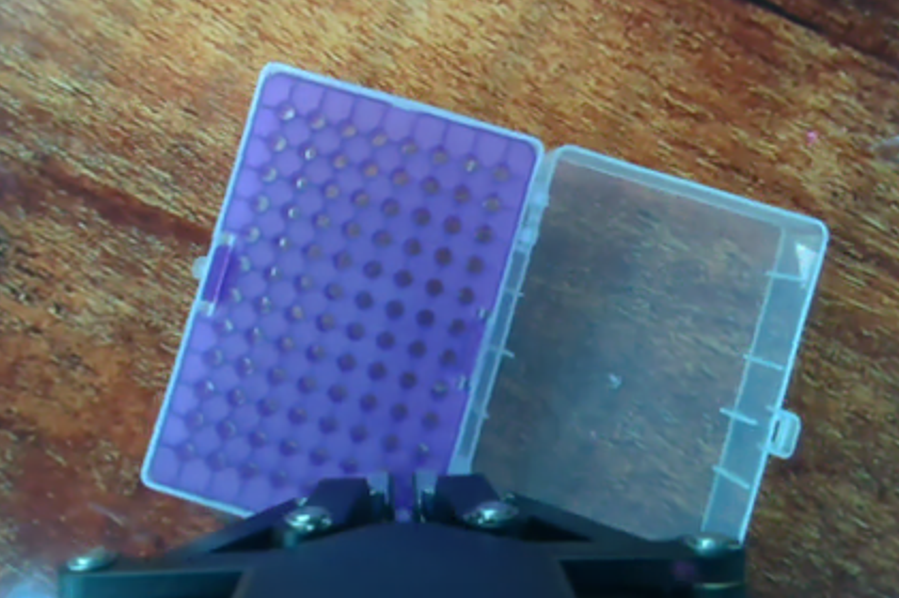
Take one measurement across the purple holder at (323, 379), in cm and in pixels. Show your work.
Real span ≈ 8.0 cm
Edges: (204, 272), (478, 354)
Span in the image = √((478 - 204)² + (354 - 272)²) = 286 px
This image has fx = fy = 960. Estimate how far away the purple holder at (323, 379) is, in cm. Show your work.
Depth = focal length × real span / span in the image = 960 × 8.0 / 286 = 26.9 cm
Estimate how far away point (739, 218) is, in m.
0.307
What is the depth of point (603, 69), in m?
0.312
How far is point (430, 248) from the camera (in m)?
0.266
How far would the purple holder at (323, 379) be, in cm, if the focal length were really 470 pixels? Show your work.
Depth = focal length × real span / span in the image = 470 × 8.0 / 286 = 13.1 cm
